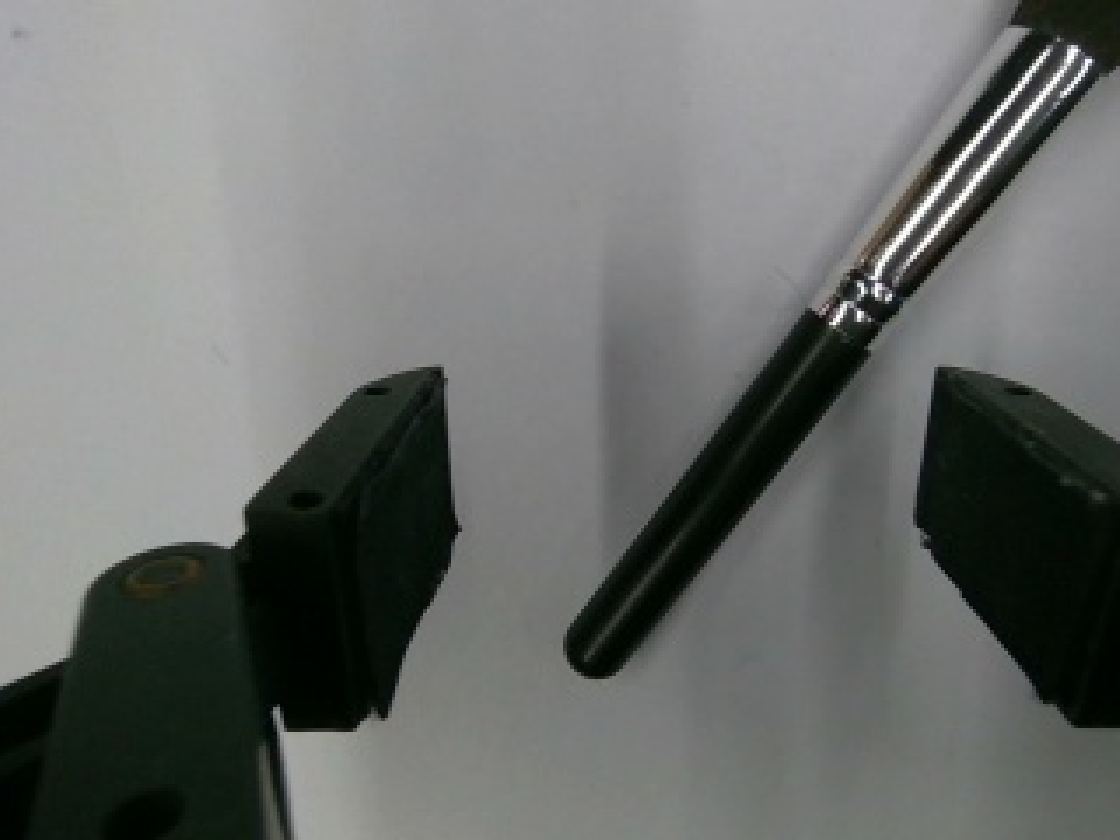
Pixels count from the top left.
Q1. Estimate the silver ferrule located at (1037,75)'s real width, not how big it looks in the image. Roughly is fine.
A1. 0.01 m.

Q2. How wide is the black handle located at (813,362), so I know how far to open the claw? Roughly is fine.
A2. 0.01 m.

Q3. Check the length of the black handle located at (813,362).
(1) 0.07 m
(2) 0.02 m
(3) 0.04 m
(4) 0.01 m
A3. 1

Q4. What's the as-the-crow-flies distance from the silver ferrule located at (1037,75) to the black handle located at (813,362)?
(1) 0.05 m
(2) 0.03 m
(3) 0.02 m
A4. 1

